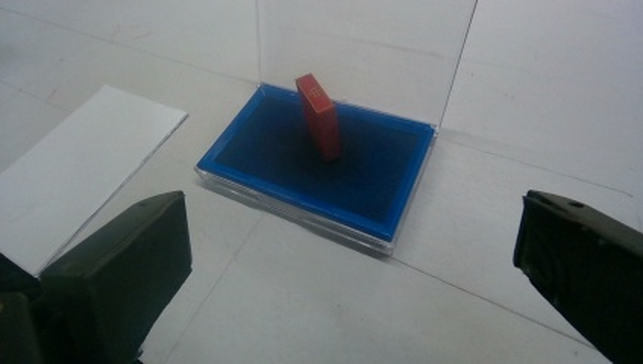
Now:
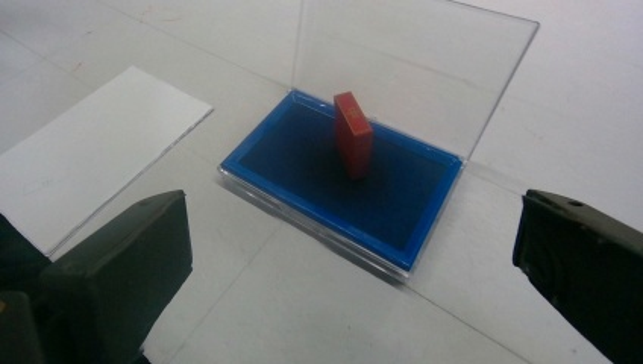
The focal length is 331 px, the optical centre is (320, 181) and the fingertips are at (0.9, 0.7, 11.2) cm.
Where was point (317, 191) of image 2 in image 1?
[294, 177]
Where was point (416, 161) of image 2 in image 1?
[388, 135]
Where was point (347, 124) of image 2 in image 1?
[310, 105]
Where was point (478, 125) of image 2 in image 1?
[443, 90]
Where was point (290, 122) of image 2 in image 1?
[262, 115]
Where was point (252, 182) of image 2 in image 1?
[230, 178]
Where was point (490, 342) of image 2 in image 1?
[480, 300]
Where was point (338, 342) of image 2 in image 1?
[329, 321]
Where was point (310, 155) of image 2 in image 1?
[283, 144]
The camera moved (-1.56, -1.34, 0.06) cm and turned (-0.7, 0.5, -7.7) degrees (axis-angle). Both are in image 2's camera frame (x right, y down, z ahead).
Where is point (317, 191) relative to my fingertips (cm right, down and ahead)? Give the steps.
In image 1: (294, 177)
Lens distortion: small
Without the rotation = (294, 177) rotated by (0.7, -0.5, 7.7) degrees = (292, 169)
Shift in x = 292 − 317 = -25 px
Pixels from centre = 292 − 320 = -28 px
Depth = (focal length × move right − pixels from centre × move ahead) ÷ shift = (331 × (-1.56) − (-28) × 0.06) ÷ (-25) = (-516.36 − (-1.68)) ÷ (-25) = -514.68 ÷ (-25) = 20.6 cm
Right of the camera = (x − centre x) × depth ÷ focal length = (317 − 320) × 20.6 ÷ 331 = -0.2 cm
Down from the camera = (y − centre y) × depth ÷ focal length = (191 − 181) × 20.6 ÷ 331 = 0.6 cm
From the fingertips = (right, down, depth) − fingertips = (-0.2, 0.6, 20.6) − (0.9, 0.7, 11.2) = (-1.1, -0.1, 9.4) cm
Would closing now pinch that exact spot? no
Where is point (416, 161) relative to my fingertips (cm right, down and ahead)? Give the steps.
In image 1: (388, 135)
Lens distortion: small
Without the rotation = (388, 135) rotated by (0.7, -0.5, 7.7) degrees = (391, 140)
Shift in x = 391 − 416 = -25 px
Pixels from centre = 391 − 320 = 71 px
Depth = (focal length × move right − pixels from centre × move ahead) ÷ shift = (331 × (-1.56) − 71 × 0.06) ÷ (-25) = (-516.36 − 4.26) ÷ (-25) = -520.62 ÷ (-25) = 20.8 cm
Right of the camera = (x − centre x) × depth ÷ focal length = (416 − 320) × 20.8 ÷ 331 = 6.0 cm
Down from the camera = (y − centre y) × depth ÷ focal length = (161 − 181) × 20.8 ÷ 331 = -1.3 cm
From the fingertips = (right, down, depth) − fingertips = (6.0, -1.3, 20.8) − (0.9, 0.7, 11.2) = (5.1, -2.0, 9.6) cm
Would closing now pinch that exact spot? no
